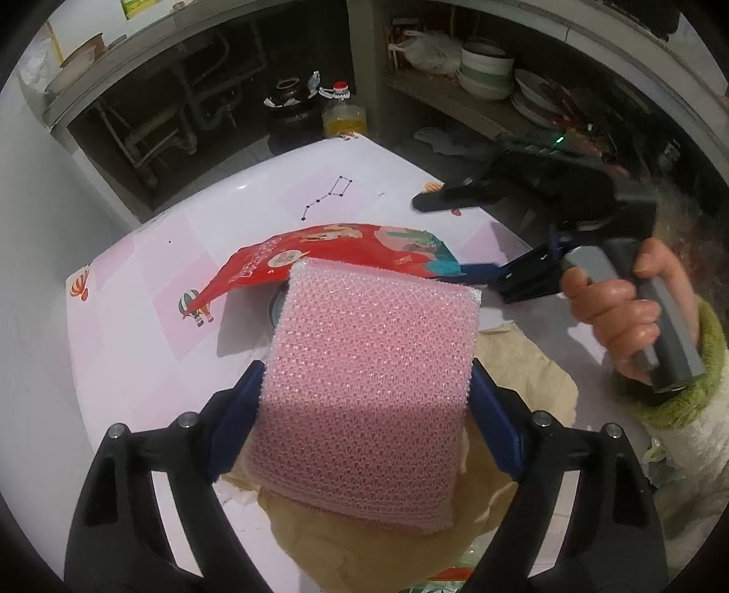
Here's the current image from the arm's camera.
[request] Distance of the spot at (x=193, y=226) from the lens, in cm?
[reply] Roughly 30.8 centimetres.
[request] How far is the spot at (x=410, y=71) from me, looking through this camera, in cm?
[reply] Somewhere near 71.8 centimetres.
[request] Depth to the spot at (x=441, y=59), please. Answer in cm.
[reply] The spot at (x=441, y=59) sits about 62.3 centimetres away.
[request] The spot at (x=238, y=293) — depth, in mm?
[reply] 263 millimetres from the camera.
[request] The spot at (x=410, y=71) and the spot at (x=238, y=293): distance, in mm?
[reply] Around 905 millimetres, point to point.
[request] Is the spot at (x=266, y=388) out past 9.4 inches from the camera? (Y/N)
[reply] N.
